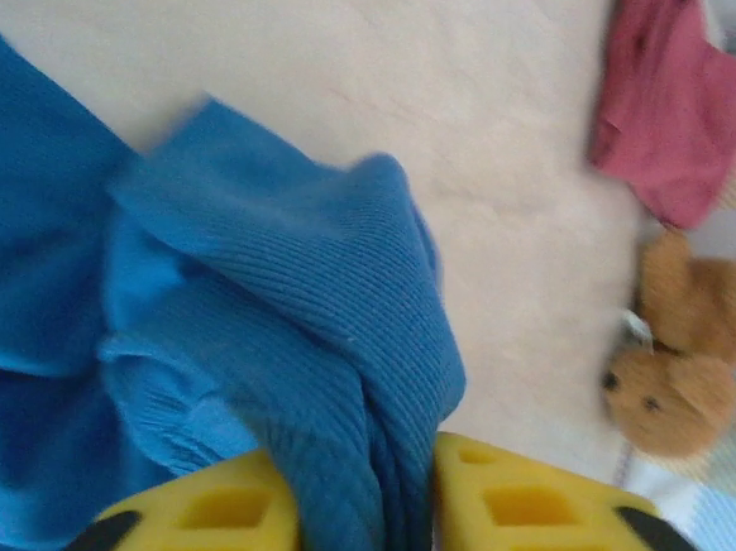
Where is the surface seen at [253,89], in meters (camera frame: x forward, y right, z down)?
(0.218, -0.050, -0.082)

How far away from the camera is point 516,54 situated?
0.340 meters

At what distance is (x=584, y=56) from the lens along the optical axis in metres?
0.401

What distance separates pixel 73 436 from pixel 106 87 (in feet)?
0.410

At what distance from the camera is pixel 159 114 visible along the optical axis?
194 mm

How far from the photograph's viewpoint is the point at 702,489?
605 mm

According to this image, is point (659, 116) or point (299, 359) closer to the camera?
point (299, 359)

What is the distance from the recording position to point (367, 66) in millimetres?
257

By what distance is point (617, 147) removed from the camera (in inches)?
15.83

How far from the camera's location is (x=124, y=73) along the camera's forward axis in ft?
0.601

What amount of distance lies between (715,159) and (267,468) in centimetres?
54.3

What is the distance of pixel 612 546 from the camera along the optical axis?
5.7 centimetres

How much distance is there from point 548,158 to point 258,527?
1.255 ft

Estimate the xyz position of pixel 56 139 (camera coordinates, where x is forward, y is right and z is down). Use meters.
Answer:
(0.167, -0.106, -0.046)

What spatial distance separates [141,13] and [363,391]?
0.179 meters

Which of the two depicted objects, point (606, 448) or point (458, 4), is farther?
point (606, 448)

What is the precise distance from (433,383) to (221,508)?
3.7cm

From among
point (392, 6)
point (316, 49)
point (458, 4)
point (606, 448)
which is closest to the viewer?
point (316, 49)

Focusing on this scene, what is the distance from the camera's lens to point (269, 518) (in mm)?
62

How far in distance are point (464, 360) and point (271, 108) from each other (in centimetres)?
22.2

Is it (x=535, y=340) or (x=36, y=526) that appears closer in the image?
(x=36, y=526)

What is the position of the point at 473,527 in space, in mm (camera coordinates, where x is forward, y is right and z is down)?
(61, 13, 31)

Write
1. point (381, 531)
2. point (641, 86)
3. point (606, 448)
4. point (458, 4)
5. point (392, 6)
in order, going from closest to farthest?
point (381, 531) < point (392, 6) < point (458, 4) < point (641, 86) < point (606, 448)
